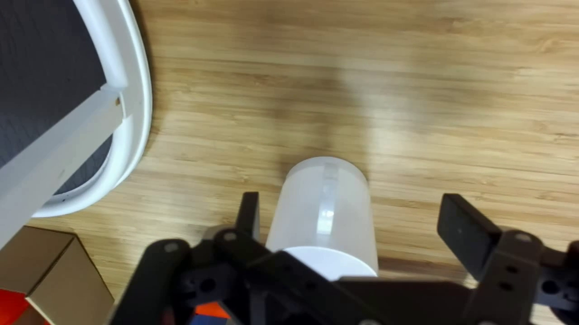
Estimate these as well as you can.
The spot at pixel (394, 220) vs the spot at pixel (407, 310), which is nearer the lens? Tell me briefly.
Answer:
The spot at pixel (407, 310).
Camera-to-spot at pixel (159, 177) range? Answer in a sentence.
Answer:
Its depth is about 290 mm.
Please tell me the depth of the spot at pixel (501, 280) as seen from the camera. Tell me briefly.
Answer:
Approximately 87 mm.
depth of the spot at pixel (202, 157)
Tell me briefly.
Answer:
Around 268 mm.
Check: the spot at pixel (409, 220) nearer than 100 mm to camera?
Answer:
No
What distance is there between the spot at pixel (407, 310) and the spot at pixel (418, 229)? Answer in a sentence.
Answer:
I'd say 217 mm.
